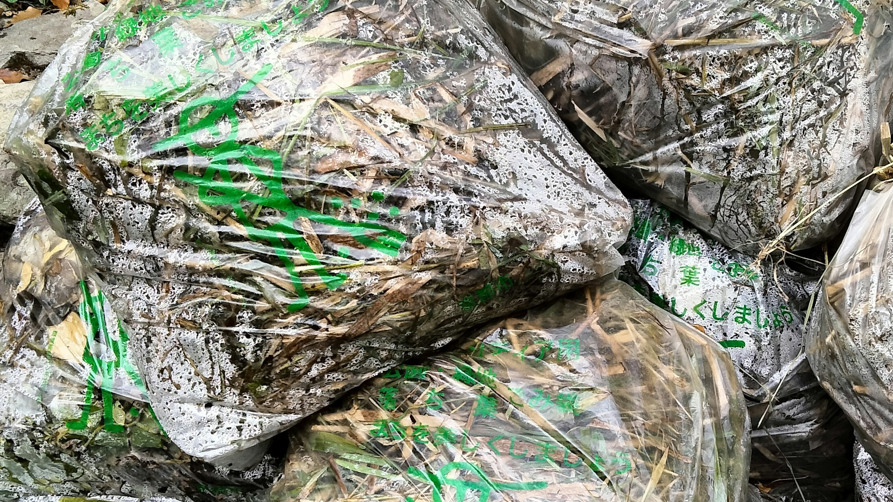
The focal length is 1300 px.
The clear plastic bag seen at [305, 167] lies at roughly 101.1 cm from the camera.
